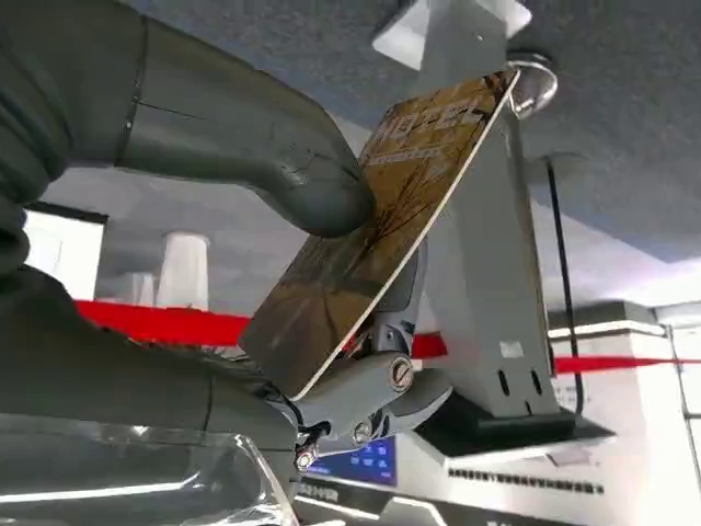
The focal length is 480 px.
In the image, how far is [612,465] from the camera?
453.7 centimetres

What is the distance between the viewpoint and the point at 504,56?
1.159 m

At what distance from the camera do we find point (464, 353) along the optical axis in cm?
88.9

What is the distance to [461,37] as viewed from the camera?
1082mm

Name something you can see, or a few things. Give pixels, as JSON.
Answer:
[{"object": "card", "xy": [383, 219]}]

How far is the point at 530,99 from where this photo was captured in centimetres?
151.5
